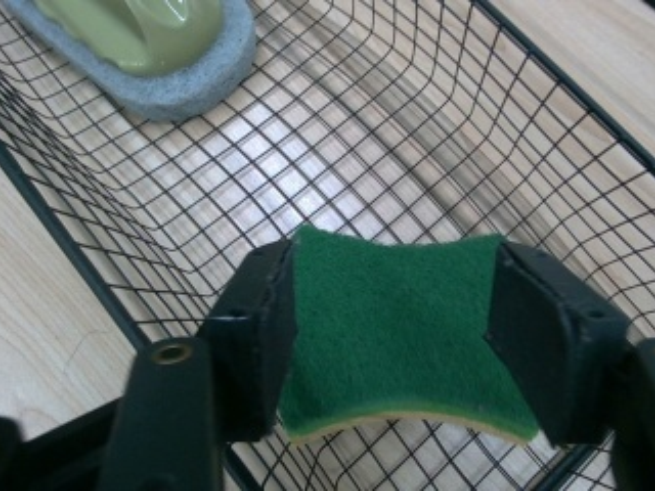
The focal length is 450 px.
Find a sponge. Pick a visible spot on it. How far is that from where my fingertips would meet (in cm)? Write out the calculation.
Where the fingertips would meet: pixel (390, 271), depth ~ 11.2 cm
Sponge: pixel (394, 359), depth ~ 14.7 cm
Ahead = object depth - fingertip depth = 14.7 - 11.2 = 3.5 cm
Right of the fingertips ~ 0.4 cm
Down from the fingertips ~ 3.1 cm
Total distance = sqrt(ahead**2 + right**2 + down**2) = sqrt(3.5**2 + 0.4**2 + 3.1**2) = 4.7 cm
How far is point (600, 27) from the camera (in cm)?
23.6
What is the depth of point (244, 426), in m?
0.074
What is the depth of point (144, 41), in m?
0.195
